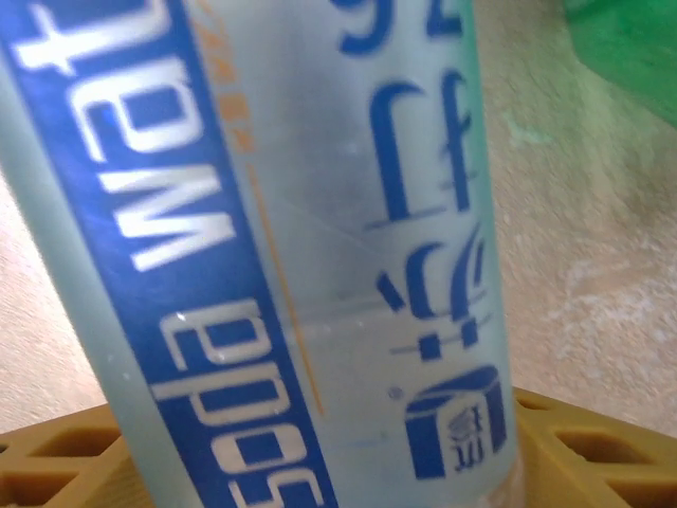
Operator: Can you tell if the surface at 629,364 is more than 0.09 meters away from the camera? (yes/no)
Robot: yes
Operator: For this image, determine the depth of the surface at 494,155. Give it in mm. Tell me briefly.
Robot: From the viewpoint of this photo, the surface at 494,155 is 97 millimeters away.
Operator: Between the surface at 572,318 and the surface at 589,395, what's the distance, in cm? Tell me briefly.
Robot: The surface at 572,318 and the surface at 589,395 are 2.5 centimeters apart.
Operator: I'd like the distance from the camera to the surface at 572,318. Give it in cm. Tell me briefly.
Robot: The camera is separated from the surface at 572,318 by 10.8 centimeters.
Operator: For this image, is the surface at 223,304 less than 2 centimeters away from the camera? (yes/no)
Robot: no
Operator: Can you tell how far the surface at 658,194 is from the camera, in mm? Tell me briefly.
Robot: Measured from the camera, the surface at 658,194 is 101 millimeters away.
